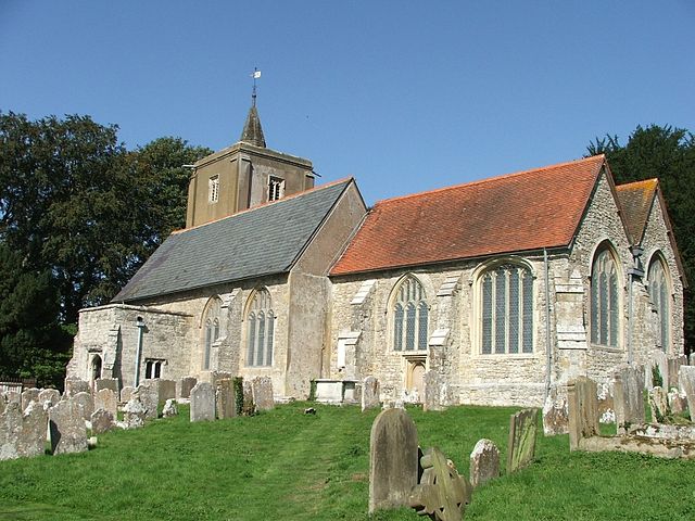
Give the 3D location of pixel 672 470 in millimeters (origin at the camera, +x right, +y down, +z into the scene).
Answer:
(4297, 2776, 10523)

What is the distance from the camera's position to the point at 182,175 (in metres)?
53.3

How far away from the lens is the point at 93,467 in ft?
44.6

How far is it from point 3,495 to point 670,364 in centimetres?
1781

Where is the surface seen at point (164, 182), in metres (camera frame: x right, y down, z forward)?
(-12.15, -5.16, 52.91)

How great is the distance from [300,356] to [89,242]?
67.1ft

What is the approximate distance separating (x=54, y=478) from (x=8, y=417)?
222 centimetres

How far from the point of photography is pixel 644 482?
10102 millimetres

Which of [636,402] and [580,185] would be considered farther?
[580,185]

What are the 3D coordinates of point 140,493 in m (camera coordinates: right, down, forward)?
(-3.15, 3.55, 12.14)

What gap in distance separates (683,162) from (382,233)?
1499 cm

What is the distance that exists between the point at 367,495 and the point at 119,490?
4.04m

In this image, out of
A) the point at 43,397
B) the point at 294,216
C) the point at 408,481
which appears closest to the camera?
the point at 408,481

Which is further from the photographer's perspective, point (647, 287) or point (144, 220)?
point (144, 220)

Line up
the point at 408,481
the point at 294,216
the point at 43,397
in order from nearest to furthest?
the point at 408,481 < the point at 43,397 < the point at 294,216

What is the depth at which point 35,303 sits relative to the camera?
39156 millimetres

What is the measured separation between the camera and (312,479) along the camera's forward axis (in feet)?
42.7

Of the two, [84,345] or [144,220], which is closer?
[84,345]

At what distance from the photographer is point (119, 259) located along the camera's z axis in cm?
4497

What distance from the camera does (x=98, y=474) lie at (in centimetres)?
1312

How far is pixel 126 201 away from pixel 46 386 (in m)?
13.4

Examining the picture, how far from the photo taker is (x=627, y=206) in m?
28.0

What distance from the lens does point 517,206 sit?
25.5 metres
